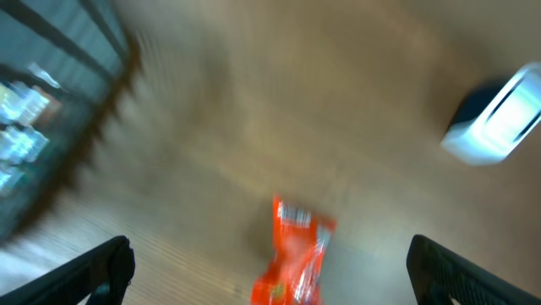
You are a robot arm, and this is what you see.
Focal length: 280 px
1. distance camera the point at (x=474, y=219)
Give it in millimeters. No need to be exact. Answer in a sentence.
By my estimate, the point at (x=474, y=219) is 493 mm from the camera.
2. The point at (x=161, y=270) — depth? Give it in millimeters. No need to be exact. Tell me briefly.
The point at (x=161, y=270) is at a depth of 384 mm.
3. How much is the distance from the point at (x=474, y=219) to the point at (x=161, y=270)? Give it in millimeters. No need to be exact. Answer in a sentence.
The Euclidean distance from the point at (x=474, y=219) to the point at (x=161, y=270) measures 537 mm.
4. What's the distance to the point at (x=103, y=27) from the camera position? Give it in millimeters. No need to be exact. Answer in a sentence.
The camera is separated from the point at (x=103, y=27) by 343 mm.
